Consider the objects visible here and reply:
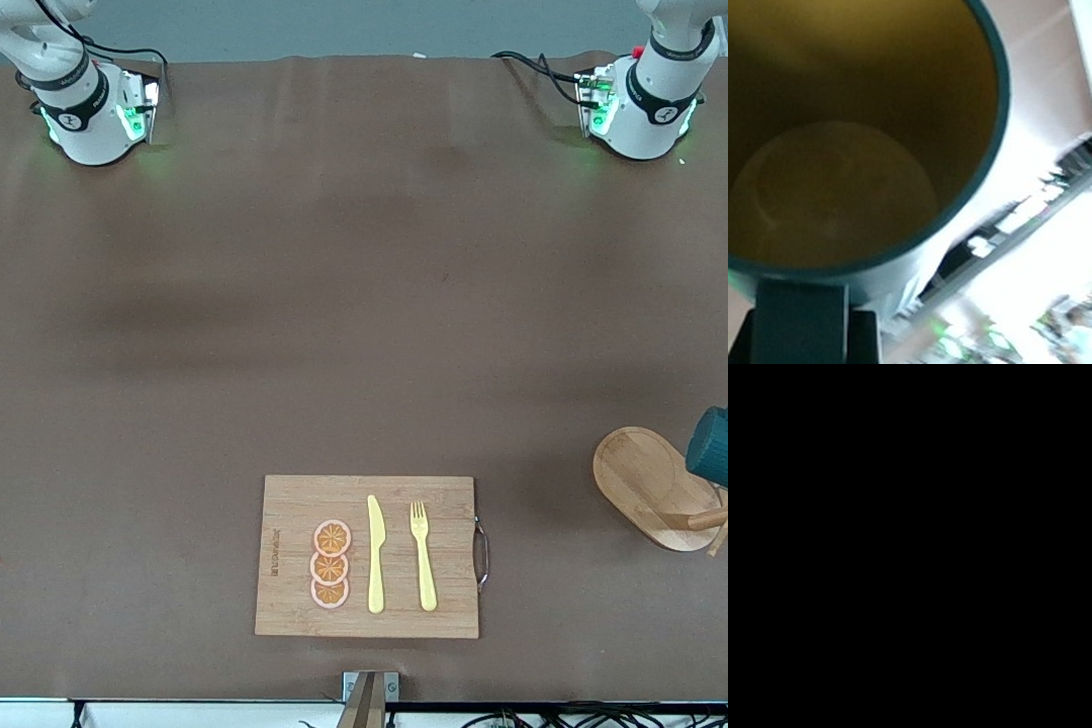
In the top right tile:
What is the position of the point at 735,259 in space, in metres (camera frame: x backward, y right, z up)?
(-0.118, -0.032, -0.014)

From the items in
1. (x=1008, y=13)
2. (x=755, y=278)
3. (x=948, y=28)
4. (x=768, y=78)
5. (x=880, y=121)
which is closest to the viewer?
(x=755, y=278)

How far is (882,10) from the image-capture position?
0.160 metres

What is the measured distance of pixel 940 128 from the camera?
18.2cm

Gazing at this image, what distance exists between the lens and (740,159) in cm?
20.4

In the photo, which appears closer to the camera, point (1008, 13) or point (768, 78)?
point (768, 78)

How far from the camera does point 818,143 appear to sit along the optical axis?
218 mm

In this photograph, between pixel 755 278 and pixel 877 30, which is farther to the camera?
pixel 877 30

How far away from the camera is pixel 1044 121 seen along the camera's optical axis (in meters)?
1.475

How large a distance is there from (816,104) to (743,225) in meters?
0.045

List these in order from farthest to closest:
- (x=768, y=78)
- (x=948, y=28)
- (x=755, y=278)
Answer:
1. (x=768, y=78)
2. (x=948, y=28)
3. (x=755, y=278)

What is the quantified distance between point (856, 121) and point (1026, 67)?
3.283 feet

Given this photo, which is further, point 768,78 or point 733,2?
point 768,78

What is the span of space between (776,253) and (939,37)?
0.090m

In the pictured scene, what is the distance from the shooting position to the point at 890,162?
217 mm

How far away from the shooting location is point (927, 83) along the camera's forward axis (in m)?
0.174

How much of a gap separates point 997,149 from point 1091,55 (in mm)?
1273

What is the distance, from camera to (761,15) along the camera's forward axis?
0.160 metres

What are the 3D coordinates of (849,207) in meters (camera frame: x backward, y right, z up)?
(-0.212, -0.020, -0.008)

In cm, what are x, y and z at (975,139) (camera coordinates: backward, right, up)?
(-15.1, 1.5, 1.0)

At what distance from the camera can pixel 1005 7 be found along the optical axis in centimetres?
94.9

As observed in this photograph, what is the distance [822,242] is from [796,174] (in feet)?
0.083

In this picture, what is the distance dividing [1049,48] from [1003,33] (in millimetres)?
184
